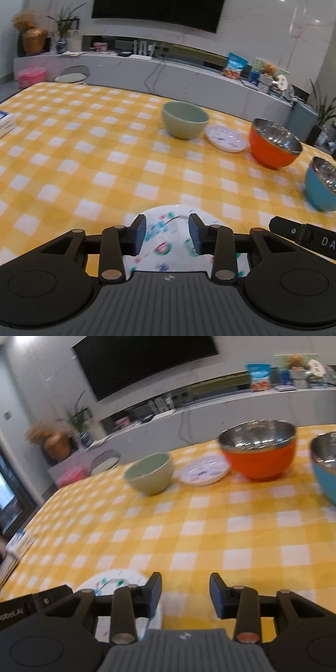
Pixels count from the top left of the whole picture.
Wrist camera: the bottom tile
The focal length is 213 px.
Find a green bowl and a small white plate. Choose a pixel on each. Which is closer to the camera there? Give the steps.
Green bowl: at (151, 476), depth ≈ 33.4 cm
Small white plate: at (204, 470), depth ≈ 38.0 cm
Compare the depths: 33.4 < 38.0
Answer: green bowl
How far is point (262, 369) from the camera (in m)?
1.233
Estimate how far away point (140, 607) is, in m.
0.087
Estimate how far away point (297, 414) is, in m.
1.247
